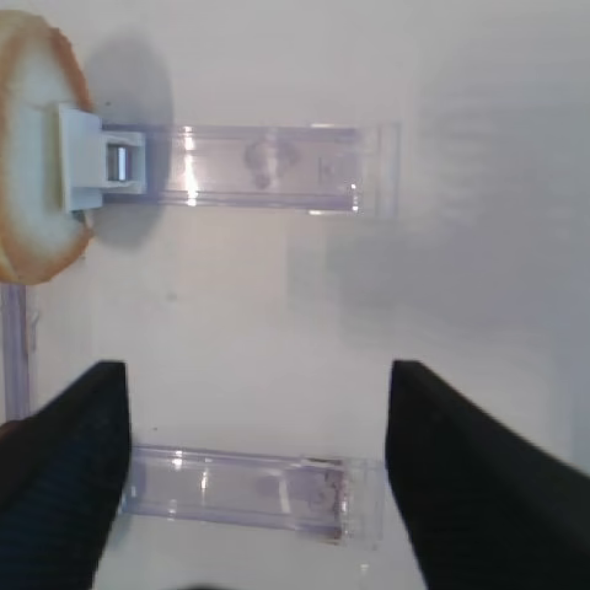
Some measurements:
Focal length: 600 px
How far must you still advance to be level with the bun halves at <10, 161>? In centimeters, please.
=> ~8.0 cm.
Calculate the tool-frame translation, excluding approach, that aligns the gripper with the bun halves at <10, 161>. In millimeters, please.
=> 75 mm left; 33 mm up.
